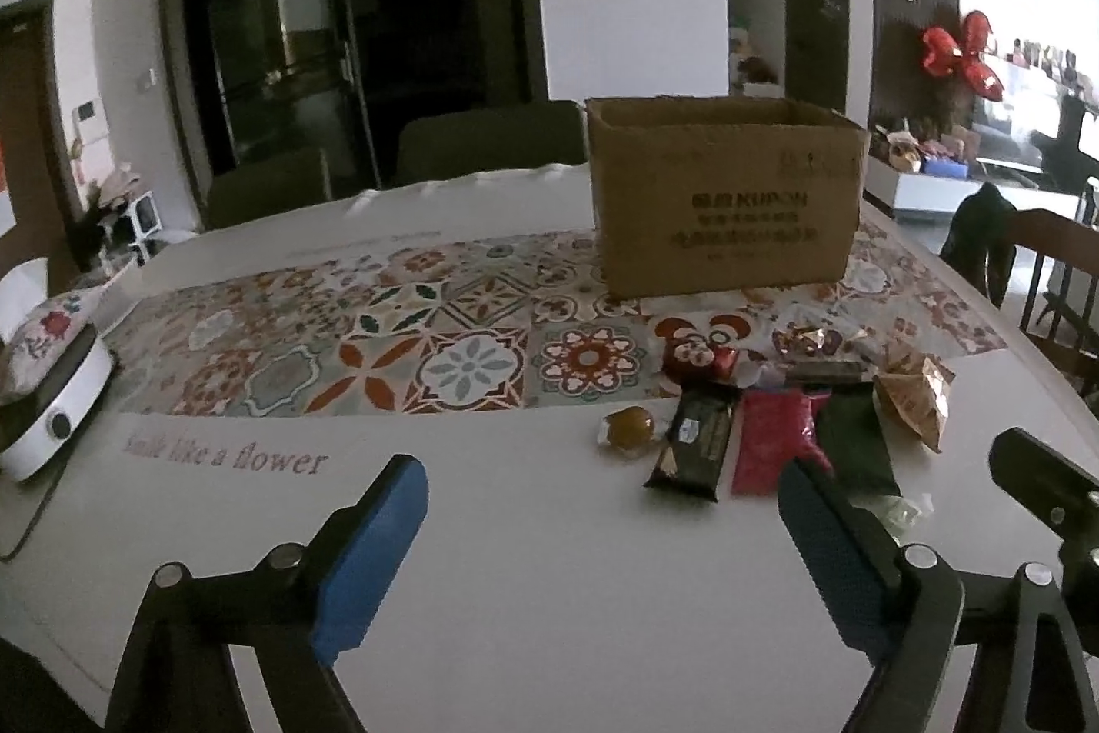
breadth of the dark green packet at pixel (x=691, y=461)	3.5 centimeters
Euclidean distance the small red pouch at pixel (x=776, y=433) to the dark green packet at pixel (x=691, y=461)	5.0 centimeters
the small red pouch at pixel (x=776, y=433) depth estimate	24.6 centimeters
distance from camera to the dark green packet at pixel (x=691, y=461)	24.8 centimeters
